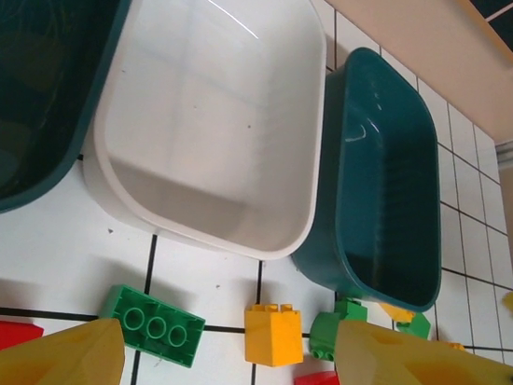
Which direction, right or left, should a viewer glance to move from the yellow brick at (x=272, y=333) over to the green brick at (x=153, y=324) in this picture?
Left.

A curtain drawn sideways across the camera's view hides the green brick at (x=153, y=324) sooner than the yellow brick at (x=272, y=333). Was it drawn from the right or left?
Left.

